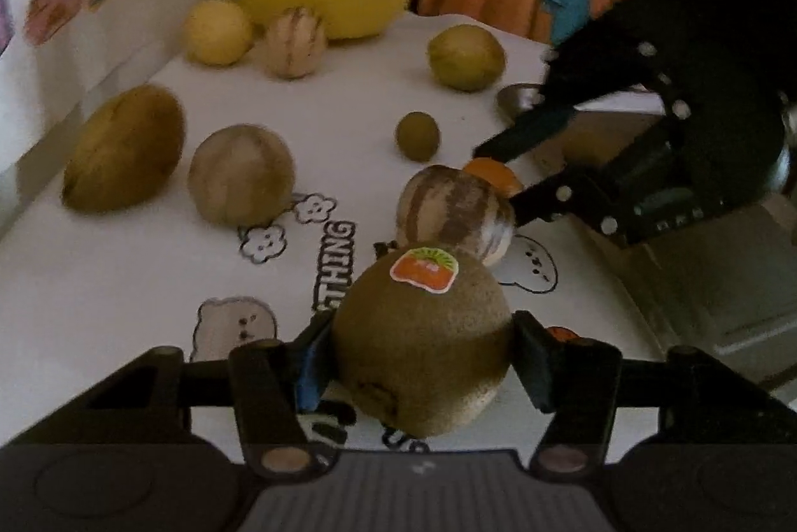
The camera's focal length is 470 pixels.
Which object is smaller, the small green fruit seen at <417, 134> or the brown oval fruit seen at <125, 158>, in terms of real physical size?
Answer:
the small green fruit
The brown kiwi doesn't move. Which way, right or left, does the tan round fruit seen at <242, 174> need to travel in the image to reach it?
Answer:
right
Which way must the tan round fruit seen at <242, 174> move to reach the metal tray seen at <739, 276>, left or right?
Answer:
right
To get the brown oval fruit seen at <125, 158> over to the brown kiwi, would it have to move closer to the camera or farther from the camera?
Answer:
closer
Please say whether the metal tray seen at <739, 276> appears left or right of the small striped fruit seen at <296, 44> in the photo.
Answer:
right
